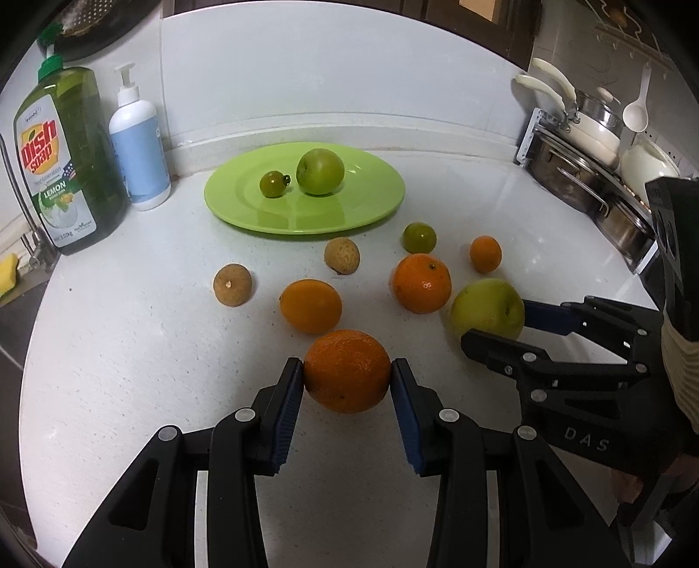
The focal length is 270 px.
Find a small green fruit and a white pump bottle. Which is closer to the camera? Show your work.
Small green fruit: at (418, 237), depth ≈ 21.5 cm
White pump bottle: at (139, 153), depth ≈ 19.2 cm
Comparison: 19.2 < 21.5
Answer: white pump bottle
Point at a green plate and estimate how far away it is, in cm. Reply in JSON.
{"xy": [371, 205], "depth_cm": 25.0}
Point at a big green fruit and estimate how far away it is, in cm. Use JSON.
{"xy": [320, 171], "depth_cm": 24.0}
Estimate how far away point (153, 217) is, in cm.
24.0
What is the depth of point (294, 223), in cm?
21.8
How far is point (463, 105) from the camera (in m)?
0.382
